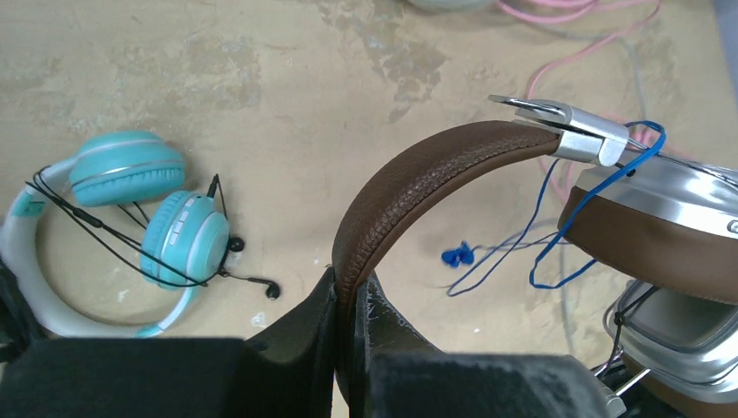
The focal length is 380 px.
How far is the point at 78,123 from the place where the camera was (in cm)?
36.4

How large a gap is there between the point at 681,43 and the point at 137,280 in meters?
0.80

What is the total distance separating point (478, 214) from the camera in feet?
1.52

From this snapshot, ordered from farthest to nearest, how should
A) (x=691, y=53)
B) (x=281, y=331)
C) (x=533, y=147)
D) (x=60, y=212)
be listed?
(x=691, y=53)
(x=60, y=212)
(x=533, y=147)
(x=281, y=331)

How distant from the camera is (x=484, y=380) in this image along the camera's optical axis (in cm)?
3.2

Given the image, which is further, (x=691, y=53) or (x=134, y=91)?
(x=691, y=53)

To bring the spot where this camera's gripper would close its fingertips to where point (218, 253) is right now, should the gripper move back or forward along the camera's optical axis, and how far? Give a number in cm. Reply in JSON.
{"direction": "forward", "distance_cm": 20.1}

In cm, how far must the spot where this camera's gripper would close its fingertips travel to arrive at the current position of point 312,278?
27.3

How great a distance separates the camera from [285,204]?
0.41m

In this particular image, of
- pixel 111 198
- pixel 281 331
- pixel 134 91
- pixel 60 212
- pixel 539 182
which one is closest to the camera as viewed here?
pixel 281 331

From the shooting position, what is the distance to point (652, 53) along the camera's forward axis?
55.3 cm

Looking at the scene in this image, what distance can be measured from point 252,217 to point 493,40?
0.38 meters

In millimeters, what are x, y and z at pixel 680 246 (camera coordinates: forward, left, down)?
(129, -107, 12)

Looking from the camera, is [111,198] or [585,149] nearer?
[585,149]

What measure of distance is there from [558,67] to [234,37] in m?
0.42

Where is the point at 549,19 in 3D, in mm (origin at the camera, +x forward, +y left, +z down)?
(495, -234, -258)

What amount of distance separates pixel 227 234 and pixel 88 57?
0.746 feet

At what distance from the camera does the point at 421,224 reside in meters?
0.45

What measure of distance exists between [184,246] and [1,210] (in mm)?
192

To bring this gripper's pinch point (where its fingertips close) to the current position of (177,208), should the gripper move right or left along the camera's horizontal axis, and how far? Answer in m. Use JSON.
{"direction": "left", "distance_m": 0.160}

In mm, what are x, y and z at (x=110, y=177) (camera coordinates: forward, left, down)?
(300, 215, -29)

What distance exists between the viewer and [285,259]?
404mm

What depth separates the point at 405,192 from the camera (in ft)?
0.36

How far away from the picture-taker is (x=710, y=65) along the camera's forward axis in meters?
0.58

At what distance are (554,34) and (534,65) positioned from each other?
0.06 m

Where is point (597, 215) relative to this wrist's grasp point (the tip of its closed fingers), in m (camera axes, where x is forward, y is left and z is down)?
(0.007, -0.101, -0.024)

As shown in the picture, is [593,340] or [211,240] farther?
[593,340]
